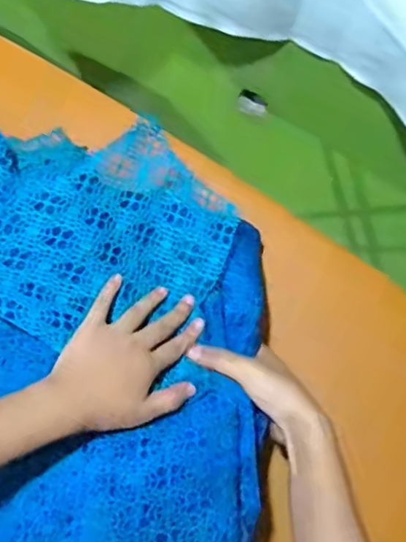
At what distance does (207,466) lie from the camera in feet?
1.461

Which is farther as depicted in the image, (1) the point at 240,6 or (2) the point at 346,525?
(1) the point at 240,6

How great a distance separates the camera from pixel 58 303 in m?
0.488

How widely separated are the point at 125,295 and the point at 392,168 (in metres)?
0.728

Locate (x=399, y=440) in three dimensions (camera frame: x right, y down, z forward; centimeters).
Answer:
(23.4, 20.2, 70.5)

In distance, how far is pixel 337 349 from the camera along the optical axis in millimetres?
769

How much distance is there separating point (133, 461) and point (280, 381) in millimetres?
136

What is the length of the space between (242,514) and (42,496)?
15.6cm

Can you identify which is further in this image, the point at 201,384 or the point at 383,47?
the point at 383,47

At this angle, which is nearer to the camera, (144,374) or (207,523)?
(207,523)

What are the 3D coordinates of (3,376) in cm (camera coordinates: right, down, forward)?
(-16.9, 8.9, 46.5)

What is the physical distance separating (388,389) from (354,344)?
0.221 ft

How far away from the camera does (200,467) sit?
445mm

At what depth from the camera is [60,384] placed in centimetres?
43.3

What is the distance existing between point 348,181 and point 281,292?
41.6 centimetres

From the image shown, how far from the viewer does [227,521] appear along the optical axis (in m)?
0.417

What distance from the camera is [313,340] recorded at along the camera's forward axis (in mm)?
786

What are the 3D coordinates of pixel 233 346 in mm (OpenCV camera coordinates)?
(26, 66, 500)

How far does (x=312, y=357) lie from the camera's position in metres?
0.789

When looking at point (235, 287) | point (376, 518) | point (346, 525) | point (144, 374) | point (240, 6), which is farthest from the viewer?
point (240, 6)

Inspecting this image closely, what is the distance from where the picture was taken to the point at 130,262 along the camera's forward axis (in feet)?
1.691

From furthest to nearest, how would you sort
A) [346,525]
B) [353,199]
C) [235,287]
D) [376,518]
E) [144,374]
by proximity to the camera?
[353,199], [376,518], [235,287], [144,374], [346,525]

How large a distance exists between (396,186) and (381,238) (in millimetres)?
109
